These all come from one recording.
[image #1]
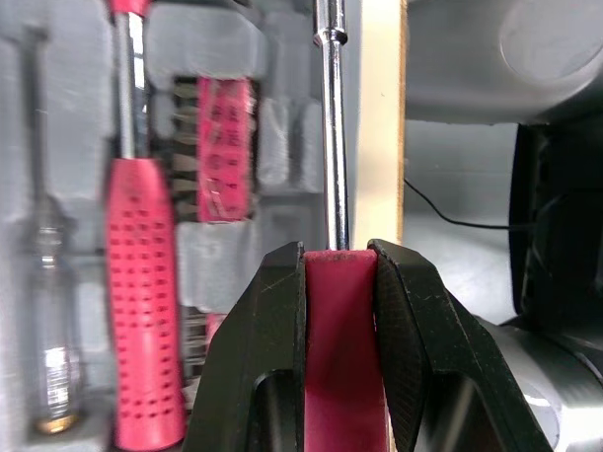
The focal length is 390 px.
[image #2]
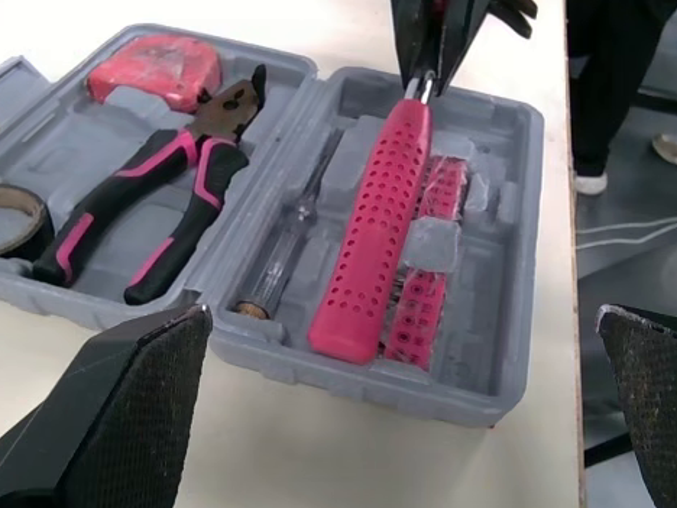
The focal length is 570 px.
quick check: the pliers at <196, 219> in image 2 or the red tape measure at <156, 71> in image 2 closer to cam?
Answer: Should be the pliers.
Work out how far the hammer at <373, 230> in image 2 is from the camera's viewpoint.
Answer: Close to 20.8 centimeters.
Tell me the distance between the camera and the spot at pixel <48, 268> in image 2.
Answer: It's roughly 21.8 centimeters from the lens.
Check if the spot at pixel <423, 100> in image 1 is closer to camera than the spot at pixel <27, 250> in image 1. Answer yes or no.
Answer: No.
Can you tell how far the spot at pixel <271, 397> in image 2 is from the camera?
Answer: Looks like 19.9 centimeters.
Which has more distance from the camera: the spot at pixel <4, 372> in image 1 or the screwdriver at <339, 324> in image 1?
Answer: That would be the spot at pixel <4, 372> in image 1.
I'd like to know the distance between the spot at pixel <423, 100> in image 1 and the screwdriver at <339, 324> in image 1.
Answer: Best guess: 24.0 centimeters.
